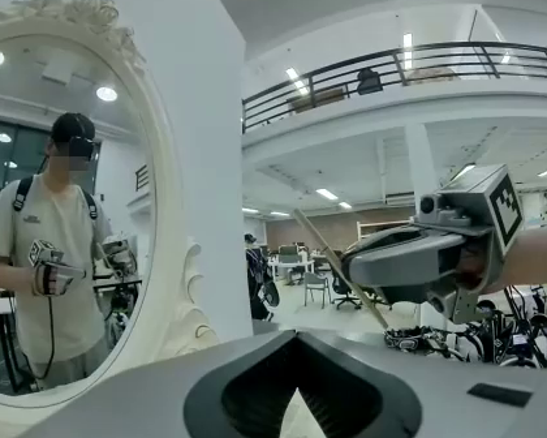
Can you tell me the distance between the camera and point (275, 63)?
3.661m

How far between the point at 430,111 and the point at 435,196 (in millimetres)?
2593

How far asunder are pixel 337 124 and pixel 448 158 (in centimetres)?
267.9

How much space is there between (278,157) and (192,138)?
2492mm

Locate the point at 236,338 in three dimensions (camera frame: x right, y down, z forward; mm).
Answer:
(-109, 326, 489)

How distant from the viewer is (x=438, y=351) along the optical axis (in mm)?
824

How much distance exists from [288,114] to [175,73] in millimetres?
2830

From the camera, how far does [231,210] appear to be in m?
0.558

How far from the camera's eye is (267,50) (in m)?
3.206

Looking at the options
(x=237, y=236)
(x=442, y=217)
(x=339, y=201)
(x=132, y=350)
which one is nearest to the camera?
(x=442, y=217)

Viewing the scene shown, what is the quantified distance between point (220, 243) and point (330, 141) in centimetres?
231.5

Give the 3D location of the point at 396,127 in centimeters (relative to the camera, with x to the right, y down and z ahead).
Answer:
(140.6, -110.4, 192.2)

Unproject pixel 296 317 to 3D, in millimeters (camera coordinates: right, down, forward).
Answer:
(377, 1753, 3229)

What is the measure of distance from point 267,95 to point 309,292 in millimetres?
4254

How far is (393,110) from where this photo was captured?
1.942 m

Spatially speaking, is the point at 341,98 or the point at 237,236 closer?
the point at 237,236

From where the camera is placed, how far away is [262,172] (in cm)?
346.7

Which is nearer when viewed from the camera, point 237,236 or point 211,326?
point 211,326

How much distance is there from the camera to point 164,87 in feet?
1.160

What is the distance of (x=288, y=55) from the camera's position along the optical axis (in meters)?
3.497

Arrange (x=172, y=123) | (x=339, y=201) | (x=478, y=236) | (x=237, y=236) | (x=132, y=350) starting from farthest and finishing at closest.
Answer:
(x=339, y=201), (x=237, y=236), (x=172, y=123), (x=132, y=350), (x=478, y=236)

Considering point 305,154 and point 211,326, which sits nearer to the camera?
point 211,326

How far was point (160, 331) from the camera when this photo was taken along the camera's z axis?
291mm
